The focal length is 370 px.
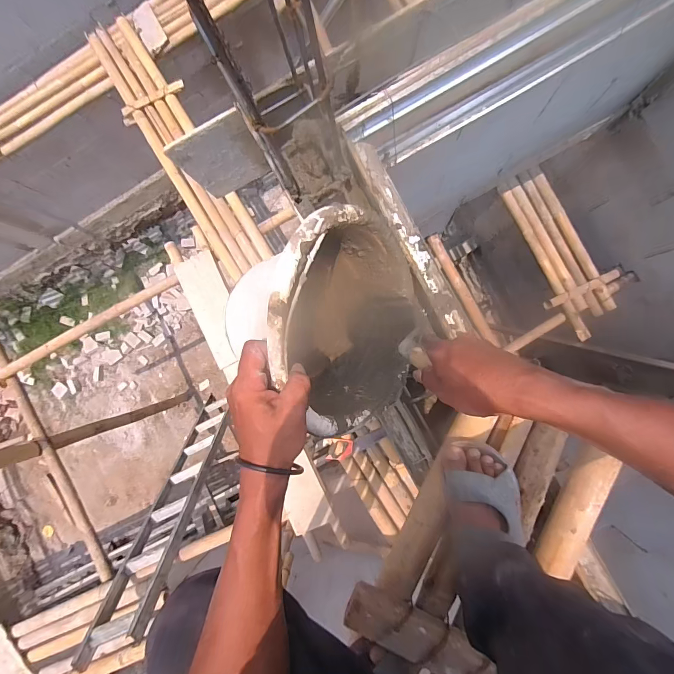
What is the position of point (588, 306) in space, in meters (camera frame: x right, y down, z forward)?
(1.434, -0.175, 2.109)

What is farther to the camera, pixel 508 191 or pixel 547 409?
pixel 508 191

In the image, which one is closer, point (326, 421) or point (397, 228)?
point (326, 421)

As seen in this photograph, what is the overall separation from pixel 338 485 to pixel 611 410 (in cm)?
214.4

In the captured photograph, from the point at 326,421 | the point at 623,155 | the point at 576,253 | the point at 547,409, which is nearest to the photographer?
the point at 547,409

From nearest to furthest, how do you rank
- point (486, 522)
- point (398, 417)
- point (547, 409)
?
1. point (547, 409)
2. point (486, 522)
3. point (398, 417)

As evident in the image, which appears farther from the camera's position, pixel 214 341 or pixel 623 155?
pixel 214 341

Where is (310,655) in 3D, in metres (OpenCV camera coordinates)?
(-0.028, 0.327, 0.383)

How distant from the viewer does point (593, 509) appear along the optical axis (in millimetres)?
529

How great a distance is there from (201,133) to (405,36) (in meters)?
0.411

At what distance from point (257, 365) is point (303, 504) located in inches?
85.76

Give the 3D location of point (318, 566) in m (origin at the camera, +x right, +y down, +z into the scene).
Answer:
(-0.112, 1.378, 2.240)

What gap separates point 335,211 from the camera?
15.32 inches

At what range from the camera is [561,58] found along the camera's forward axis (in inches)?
30.42

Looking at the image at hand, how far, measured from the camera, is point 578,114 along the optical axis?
1.316 metres

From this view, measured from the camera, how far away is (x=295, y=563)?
2298 millimetres

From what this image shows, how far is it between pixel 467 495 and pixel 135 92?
9.302 ft

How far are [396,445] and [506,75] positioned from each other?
0.765 metres

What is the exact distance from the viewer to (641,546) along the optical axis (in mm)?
1350

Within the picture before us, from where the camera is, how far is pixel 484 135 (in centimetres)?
135.8

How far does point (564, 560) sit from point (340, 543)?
1.899 metres

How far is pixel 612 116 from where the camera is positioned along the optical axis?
5.191 feet

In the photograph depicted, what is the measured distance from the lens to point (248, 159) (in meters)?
0.828
